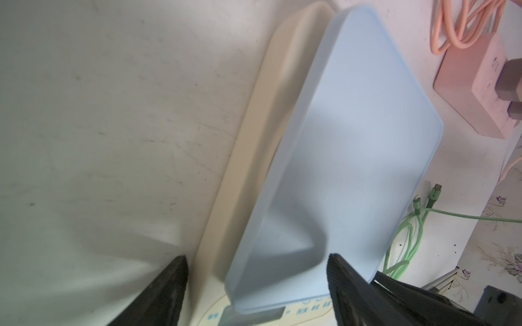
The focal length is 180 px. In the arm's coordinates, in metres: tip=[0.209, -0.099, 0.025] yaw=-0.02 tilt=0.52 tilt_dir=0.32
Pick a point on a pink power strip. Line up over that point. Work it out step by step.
Pink power strip: at (470, 70)
Spot straight below the gripper: (243, 240)
Offset right in the image ~ 0.200 m
Offset up in the image ~ 0.098 m
Image right, in the arm's axes = (cos(yaw), sin(yaw)) = (cos(-0.02), sin(-0.02)) = (1.000, -0.020)
Image up, in the arm's axes = (-sin(yaw), cos(yaw)) = (0.020, 1.000)
Move = offset right * image right + offset up * image up = 0.200 * (1.000, -0.020) + 0.098 * (0.020, 1.000) = (0.202, 0.094) m
Goal = tip + move = (0.209, -0.099) + (0.202, 0.094) = (0.411, -0.005) m
Length of the move = sqrt(0.202**2 + 0.094**2) = 0.223 m
Already lined up (within 0.02 m)? 0.223 >= 0.02, so no
